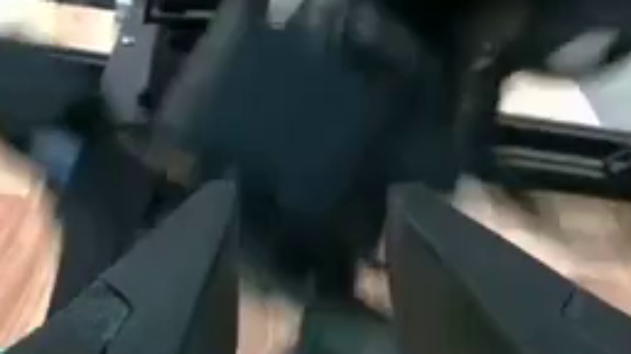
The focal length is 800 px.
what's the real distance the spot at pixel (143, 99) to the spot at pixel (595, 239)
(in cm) approx 33.6 cm
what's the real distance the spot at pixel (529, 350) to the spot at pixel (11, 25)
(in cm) approx 66.0 cm
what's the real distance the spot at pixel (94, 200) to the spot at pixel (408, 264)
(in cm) approx 12.5 cm
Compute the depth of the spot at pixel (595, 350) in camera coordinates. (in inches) The spot at pixel (595, 350) sits about 2.6 in away.
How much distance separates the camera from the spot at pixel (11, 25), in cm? Around 65.0 cm.
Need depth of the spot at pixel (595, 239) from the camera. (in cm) Close to 58.4 cm.
